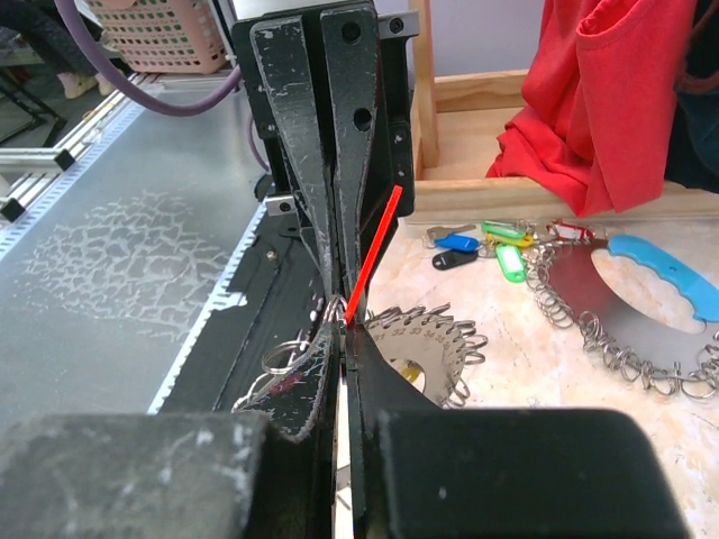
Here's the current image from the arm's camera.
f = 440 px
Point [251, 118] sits 0.709 m from the camera.
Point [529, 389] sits 0.360 m from the camera.
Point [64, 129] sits 2.521 m from the camera.
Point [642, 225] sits 0.443 m from the camera.
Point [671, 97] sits 0.314 m from the camera.
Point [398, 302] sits 0.438 m from the camera.
